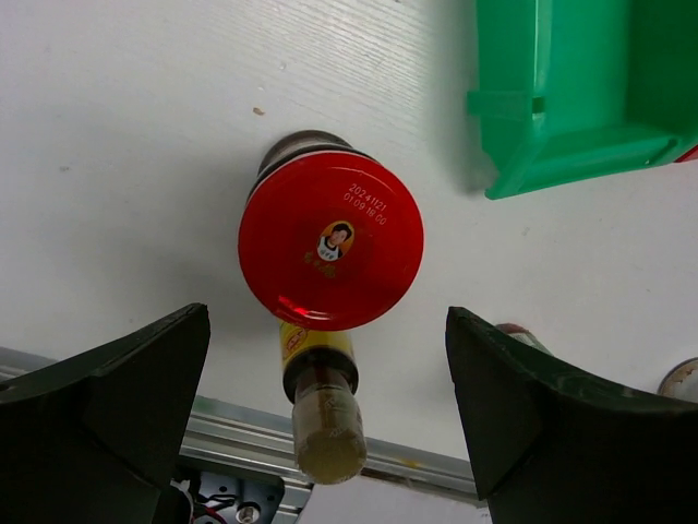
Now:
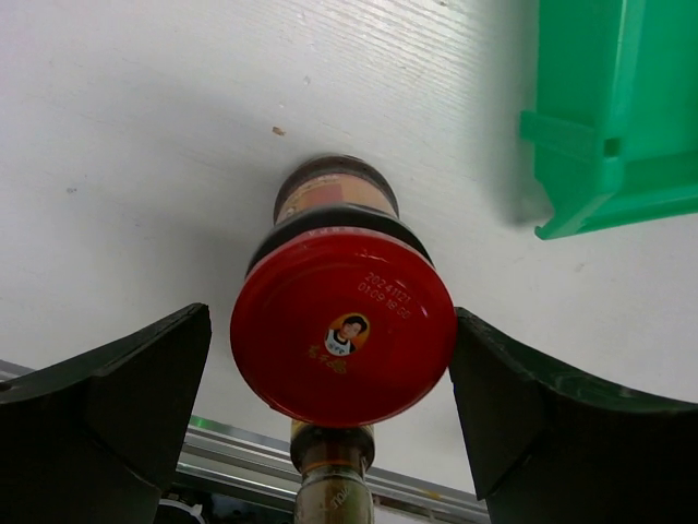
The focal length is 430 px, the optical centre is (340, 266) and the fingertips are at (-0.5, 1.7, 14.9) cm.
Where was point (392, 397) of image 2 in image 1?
[376, 298]
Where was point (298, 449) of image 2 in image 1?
[290, 378]
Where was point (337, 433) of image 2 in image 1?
[326, 354]
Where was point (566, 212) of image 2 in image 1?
[508, 170]
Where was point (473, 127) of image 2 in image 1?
[428, 107]
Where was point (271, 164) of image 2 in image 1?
[252, 141]
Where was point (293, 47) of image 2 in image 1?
[270, 37]
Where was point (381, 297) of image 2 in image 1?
[362, 205]
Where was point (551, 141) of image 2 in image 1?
[492, 110]
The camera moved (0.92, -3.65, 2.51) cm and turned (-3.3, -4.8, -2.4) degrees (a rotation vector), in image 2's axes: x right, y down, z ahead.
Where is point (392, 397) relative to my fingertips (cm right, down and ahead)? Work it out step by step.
In image 1: (376, 298)
Lens distortion: small
With the camera's turn undone = (376, 298) rotated by (3.3, 4.8, 2.4) degrees = (412, 276)
Disparity in y = 276 - 397 = -121 px
Pixels from centre = 276 - 266 = 10 px
Depth = (focal length * move down - pixels from centre * move ahead) / disparity = (430 * (-3.65) - 10 * 2.51) / (-121) = (-1569.5 - 25.1) / (-121) = -1594.6 / (-121) = 13.2 cm
Right of the camera = (x - centre x) * depth / focal length = (392 - 340) * 13.2 / 430 = 1.6 cm
Down from the camera = (y - centre y) * depth / focal length = (397 - 266) * 13.2 / 430 = 4.0 cm
Offset = (right, down, depth) - fingertips = (1.6, 4.0, 13.2) - (-0.5, 1.7, 14.9) = (2.1, 2.3, -1.7) cm
Is that point where the fingertips would close? maybe
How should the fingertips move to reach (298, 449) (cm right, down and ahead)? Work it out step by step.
In image 1: (290, 378)
Lens distortion: small
With the camera's turn undone = (290, 378) rotated by (3.3, 4.8, 2.4) degrees = (323, 350)
Disparity in y = 350 - 449 = -99 px
Pixels from centre = 350 - 266 = 84 px
Depth = (focal length * move down - pixels from centre * move ahead) / disparity = (430 * (-3.65) - 84 * 2.51) / (-99) = (-1569.5 - 210.84) / (-99) = -1780.34 / (-99) = 18.0 cm
Right of the camera = (x - centre x) * depth / focal length = (298 - 340) * 18.0 / 430 = -1.8 cm
Down from the camera = (y - centre y) * depth / focal length = (449 - 266) * 18.0 / 430 = 7.7 cm
Offset = (right, down, depth) - fingertips = (-1.8, 7.7, 18.0) - (-0.5, 1.7, 14.9) = (-1.3, 6.0, 3.1) cm
Is that point where the fingertips would close? no
